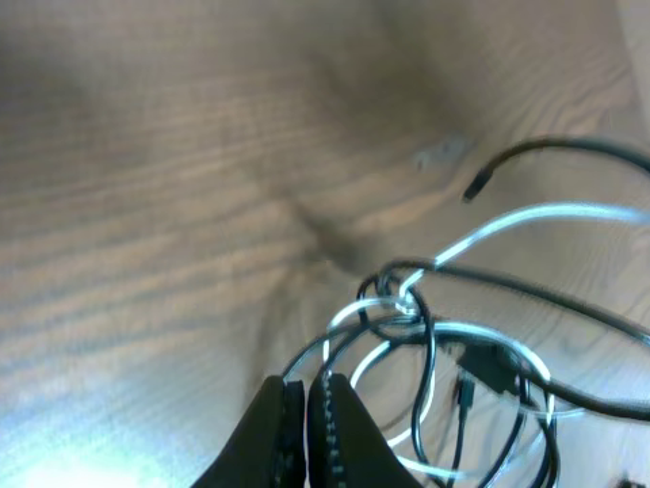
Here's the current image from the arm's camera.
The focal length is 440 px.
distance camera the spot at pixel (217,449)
22.8 centimeters
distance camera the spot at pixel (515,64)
45.7 centimeters
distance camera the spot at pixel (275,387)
8.4 centimeters
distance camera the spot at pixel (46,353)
18.5 centimeters
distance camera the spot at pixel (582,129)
54.3 centimeters
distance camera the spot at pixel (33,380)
18.1 centimeters
